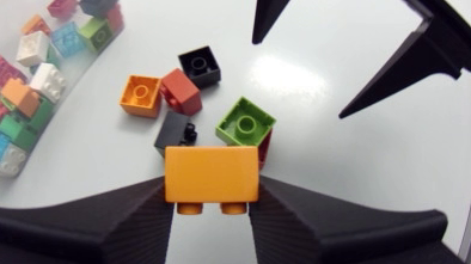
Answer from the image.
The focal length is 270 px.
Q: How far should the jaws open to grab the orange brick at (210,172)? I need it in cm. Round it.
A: 2 cm
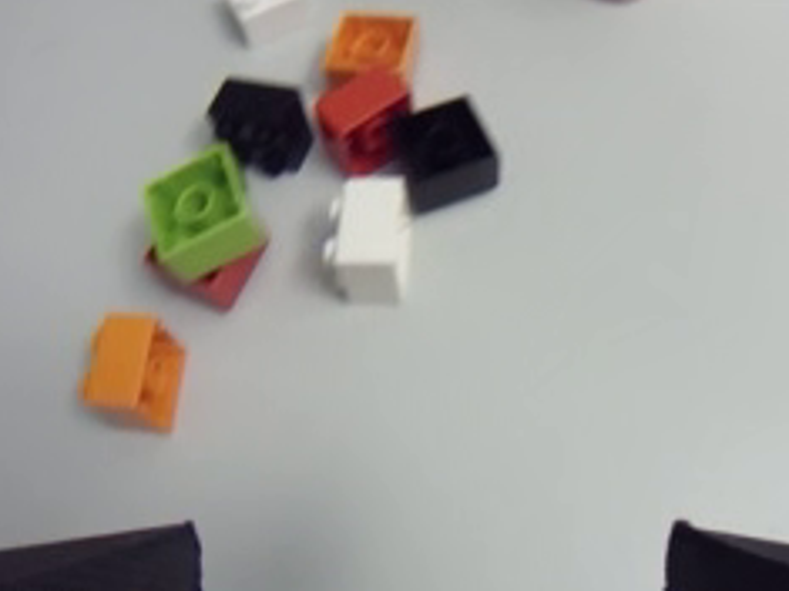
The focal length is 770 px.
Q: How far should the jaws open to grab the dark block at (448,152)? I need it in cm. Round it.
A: 3 cm
